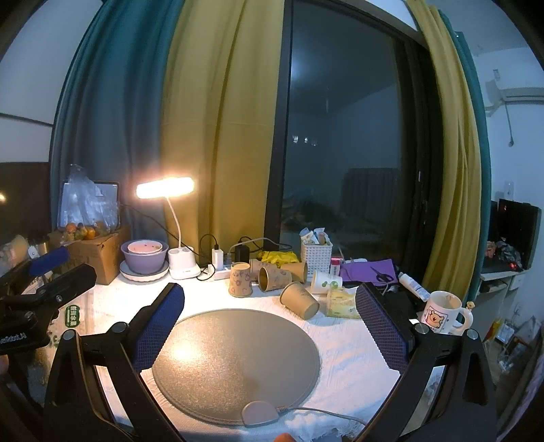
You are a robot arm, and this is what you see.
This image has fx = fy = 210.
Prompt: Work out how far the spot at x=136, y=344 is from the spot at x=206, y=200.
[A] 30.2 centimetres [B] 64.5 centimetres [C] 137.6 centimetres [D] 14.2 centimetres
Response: B

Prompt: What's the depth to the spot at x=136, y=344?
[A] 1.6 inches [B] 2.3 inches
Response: B

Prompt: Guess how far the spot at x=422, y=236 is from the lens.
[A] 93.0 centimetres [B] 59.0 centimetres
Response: A

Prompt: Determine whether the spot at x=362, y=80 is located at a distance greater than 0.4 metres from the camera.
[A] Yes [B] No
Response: A

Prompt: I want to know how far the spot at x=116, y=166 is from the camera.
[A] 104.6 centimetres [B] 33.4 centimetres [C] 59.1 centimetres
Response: C

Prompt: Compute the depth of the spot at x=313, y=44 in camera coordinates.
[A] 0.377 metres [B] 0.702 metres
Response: B

